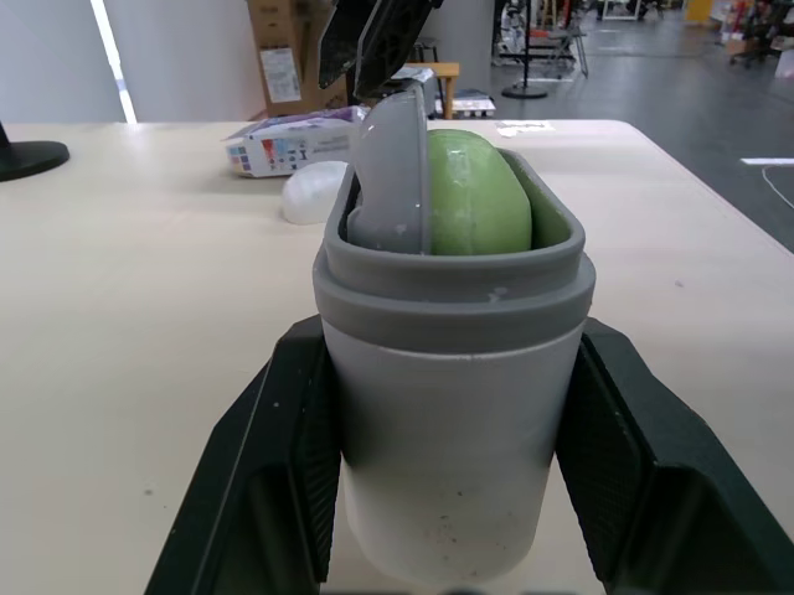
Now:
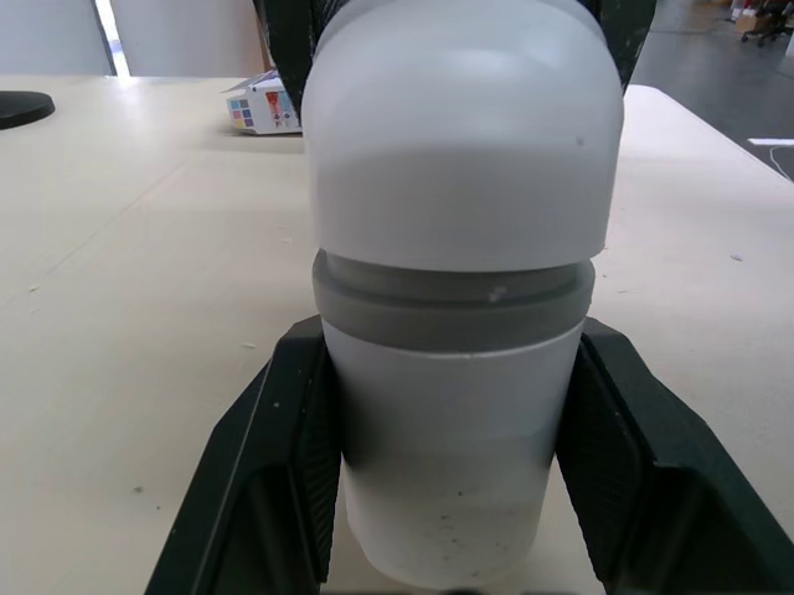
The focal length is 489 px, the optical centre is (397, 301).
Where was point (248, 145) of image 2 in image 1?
[247, 187]
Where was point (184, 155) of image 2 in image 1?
[188, 198]
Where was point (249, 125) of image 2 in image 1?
[247, 169]
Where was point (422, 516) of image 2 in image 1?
moved
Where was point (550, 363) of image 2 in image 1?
on the gripper
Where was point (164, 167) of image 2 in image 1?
[169, 211]
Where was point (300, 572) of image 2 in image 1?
on the gripper
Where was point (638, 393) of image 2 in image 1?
on the gripper
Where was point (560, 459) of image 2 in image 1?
on the gripper
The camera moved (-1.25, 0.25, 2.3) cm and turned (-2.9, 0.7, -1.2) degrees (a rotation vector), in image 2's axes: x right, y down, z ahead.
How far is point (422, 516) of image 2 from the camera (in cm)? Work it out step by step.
Same point in image 1: it moved, so can't triangulate
Depth by eye ≈ 7.8 cm
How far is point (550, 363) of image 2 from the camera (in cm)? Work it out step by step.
Same point in image 1: it moves with the camera, so can't triangulate
Depth by eye ≈ 6.6 cm
